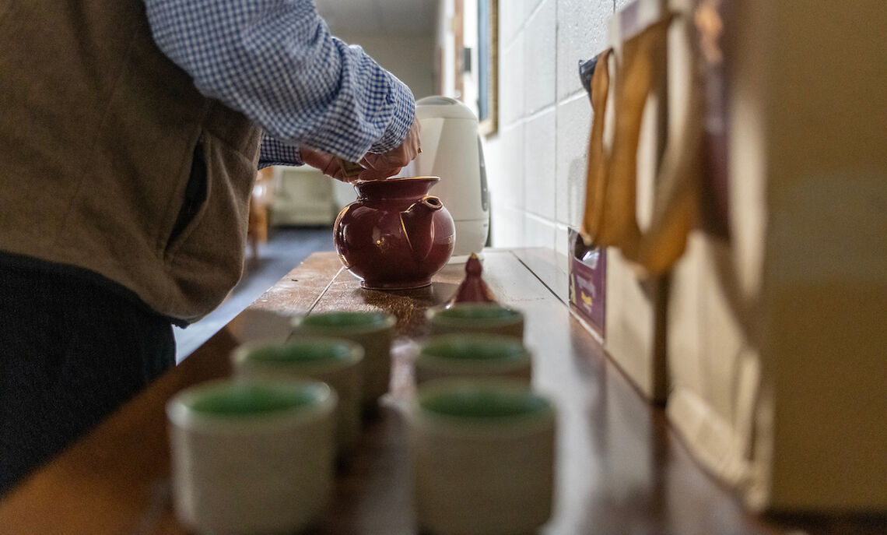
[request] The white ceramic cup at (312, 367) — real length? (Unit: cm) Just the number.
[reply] 8.4
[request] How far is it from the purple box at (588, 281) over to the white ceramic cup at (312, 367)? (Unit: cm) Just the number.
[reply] 33.6
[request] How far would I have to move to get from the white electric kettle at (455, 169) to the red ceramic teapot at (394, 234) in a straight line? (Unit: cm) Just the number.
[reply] 50.8
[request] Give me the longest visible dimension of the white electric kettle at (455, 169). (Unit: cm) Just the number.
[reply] 26.8
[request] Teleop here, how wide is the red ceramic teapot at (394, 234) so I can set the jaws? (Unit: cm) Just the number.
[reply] 13.7
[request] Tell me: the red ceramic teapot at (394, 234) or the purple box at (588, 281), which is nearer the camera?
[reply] purple box
